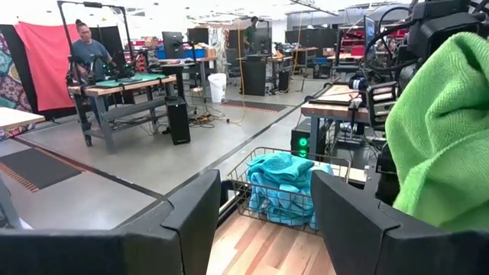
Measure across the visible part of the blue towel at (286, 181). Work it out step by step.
Actual size ≈ 17.4 cm
Opposite edges: (276, 221), (294, 156)
Apparent size = sqrt((294 - 276)^2 + (221 - 156)^2) = 67 px
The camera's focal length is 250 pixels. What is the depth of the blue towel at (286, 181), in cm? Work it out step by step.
Distance from the camera = focal length * actual size / apparent size = 250 * 17.4 / 67 = 64.9 cm
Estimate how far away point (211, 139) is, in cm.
368.6
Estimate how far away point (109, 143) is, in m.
3.345
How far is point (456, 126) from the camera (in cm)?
18.5
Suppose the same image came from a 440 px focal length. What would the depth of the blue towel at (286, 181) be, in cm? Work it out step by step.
Distance from the camera = focal length * actual size / apparent size = 440 * 17.4 / 67 = 114.3 cm
